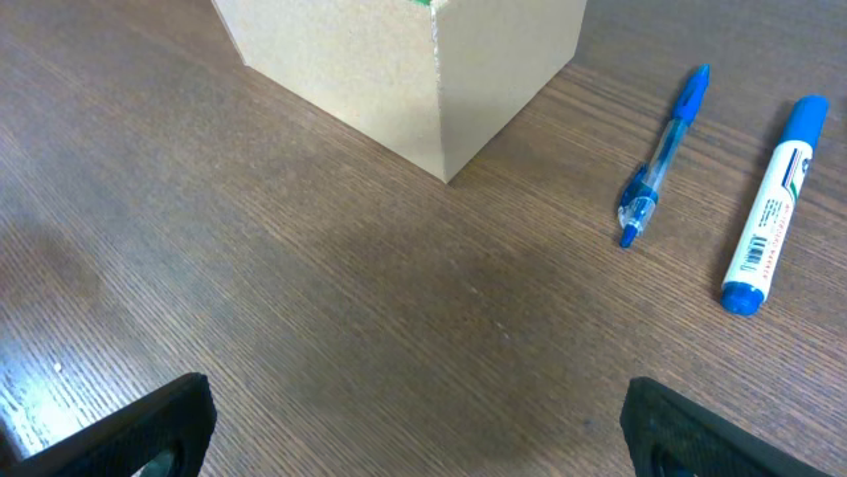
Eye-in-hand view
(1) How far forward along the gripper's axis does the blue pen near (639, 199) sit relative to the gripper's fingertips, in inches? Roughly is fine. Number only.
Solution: 5
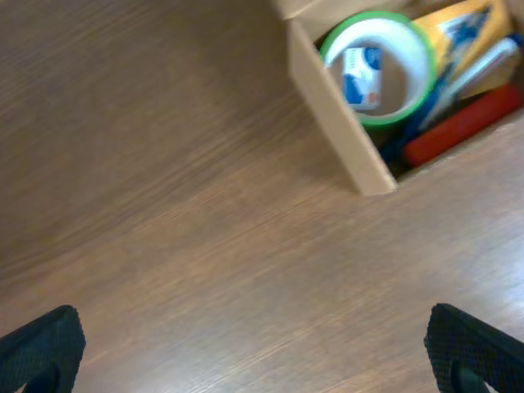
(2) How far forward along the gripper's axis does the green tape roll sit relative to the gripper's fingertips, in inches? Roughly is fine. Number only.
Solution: 10
